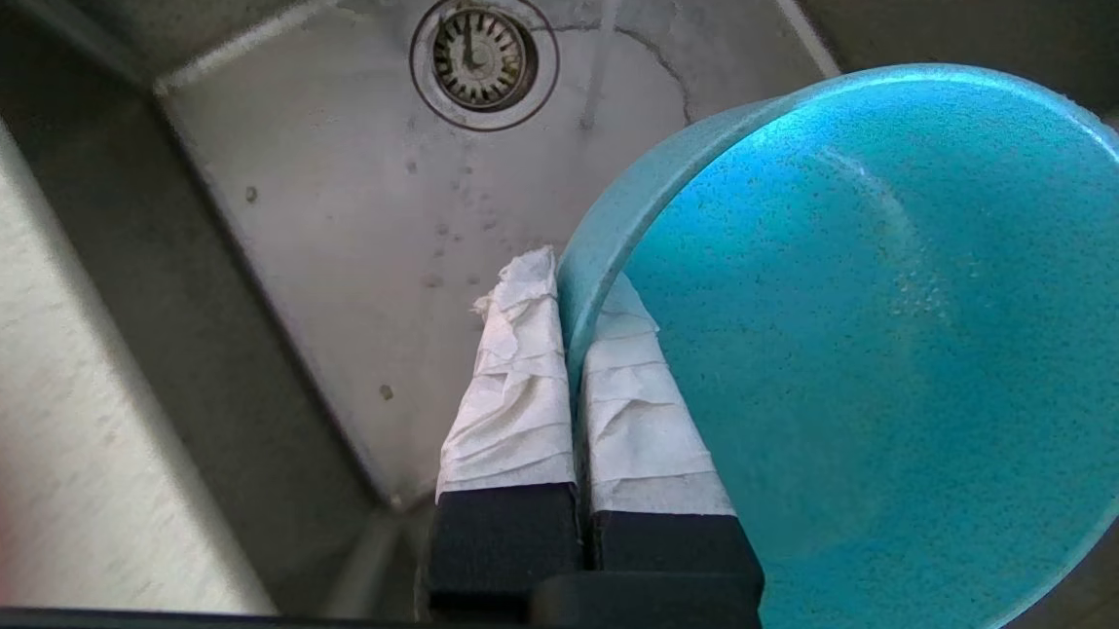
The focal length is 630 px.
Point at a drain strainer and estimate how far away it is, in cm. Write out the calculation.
Pixel: (484, 76)
Opposite edges: (410, 59), (558, 59)
Span in pixels = 558 - 410 = 148 px
True span ≈ 11.5 cm
Depth = focal length × true span / span in pixels = 630 × 11.5 / 148 = 49.0 cm
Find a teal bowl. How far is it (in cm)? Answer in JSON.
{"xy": [843, 285], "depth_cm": 17.5}
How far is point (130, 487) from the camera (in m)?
0.250
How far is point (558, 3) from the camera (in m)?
0.494
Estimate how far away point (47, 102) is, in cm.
31.5
